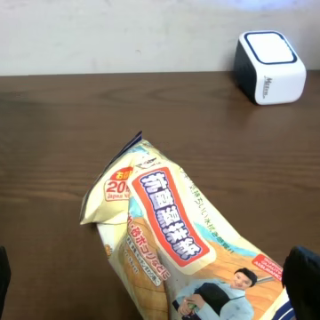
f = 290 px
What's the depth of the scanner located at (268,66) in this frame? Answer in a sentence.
From the viewpoint of this photo, the scanner located at (268,66) is 455 mm away.
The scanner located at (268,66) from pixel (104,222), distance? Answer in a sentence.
In the real scene, the scanner located at (268,66) and pixel (104,222) are separated by 355 mm, point to point.
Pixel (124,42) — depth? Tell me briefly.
The distance from the camera to pixel (124,42) is 542 mm.
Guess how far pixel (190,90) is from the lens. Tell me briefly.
Measured from the camera, pixel (190,90) is 519 mm away.
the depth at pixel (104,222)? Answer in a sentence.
From the viewpoint of this photo, pixel (104,222) is 263 mm away.
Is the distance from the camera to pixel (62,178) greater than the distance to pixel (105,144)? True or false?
False.
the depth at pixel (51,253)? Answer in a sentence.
In this image, the depth of pixel (51,253) is roughly 252 mm.
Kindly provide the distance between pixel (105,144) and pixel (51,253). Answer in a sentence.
Pixel (51,253) lies at a distance from pixel (105,144) of about 169 mm.
